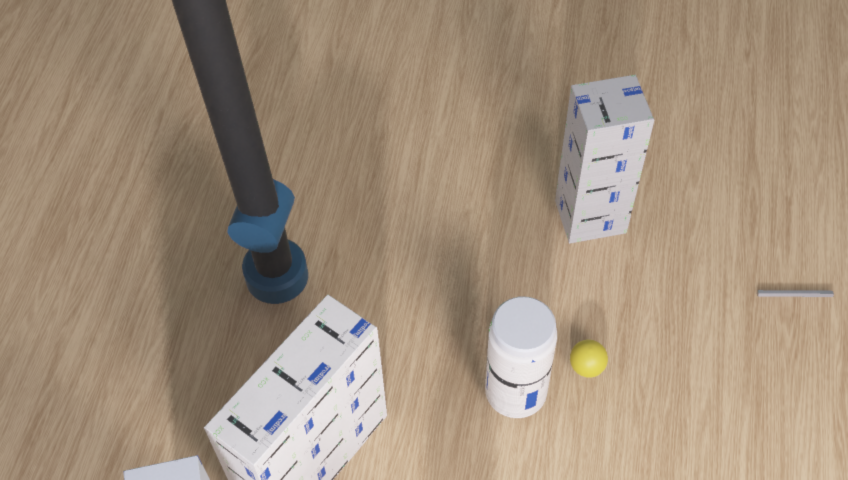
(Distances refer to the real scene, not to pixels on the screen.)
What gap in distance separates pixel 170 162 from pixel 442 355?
1.381 ft

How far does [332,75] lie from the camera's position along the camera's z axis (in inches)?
55.14

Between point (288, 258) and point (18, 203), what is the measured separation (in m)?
0.358

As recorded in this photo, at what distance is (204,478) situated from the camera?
89.8 cm

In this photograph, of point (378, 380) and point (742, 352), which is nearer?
point (378, 380)

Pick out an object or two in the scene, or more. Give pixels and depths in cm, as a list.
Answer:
- box [305,402]: 94.1 cm
- jar [520,356]: 102.2 cm

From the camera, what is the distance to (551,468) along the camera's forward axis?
110.7 cm

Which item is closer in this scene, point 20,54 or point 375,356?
point 375,356

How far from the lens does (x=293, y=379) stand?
95.3 cm

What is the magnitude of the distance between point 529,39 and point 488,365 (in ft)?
1.710

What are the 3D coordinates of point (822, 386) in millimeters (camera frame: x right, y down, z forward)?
(419, 154, 1151)

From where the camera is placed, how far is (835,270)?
122.8 cm

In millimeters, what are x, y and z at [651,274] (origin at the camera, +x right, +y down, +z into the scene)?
(255, 39, 1230)

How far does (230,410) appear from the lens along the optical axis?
93.8 centimetres

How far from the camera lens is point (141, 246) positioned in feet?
4.144

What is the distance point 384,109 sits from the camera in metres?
1.368

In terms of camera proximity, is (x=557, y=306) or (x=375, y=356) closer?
(x=375, y=356)

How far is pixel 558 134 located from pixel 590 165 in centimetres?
21.5
